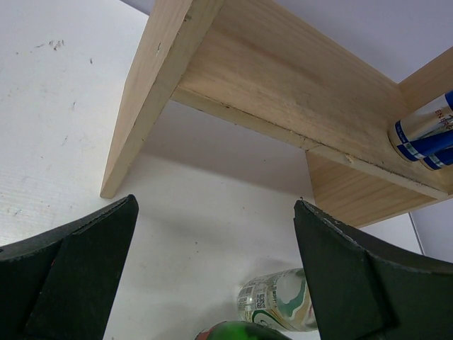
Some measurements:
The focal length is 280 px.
Relative to the end effector, the green bottle at x=231, y=329 falls on the right.
The gap between the jaw tips and the can at x=422, y=134 is about 10.8 inches.
From the lens, the green bottle at x=231, y=329 is about 10.7 inches away.
